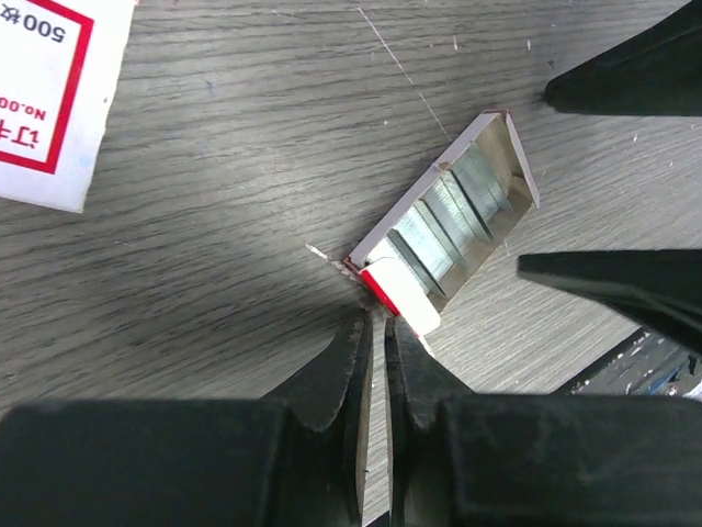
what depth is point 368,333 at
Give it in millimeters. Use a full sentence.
Looking through the camera, point 368,333 is about 131 millimeters away.
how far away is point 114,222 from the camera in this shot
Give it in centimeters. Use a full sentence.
From where the picture was taken, point 114,222 is about 10.4 centimeters away.
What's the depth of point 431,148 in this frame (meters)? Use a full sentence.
Point 431,148 appears at a camera distance of 0.147 meters.
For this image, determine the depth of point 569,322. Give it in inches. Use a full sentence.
Point 569,322 lies at roughly 9.2 inches from the camera.
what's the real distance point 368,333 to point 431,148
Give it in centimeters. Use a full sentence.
Measured point to point, point 368,333 and point 431,148 are 6.1 centimeters apart.
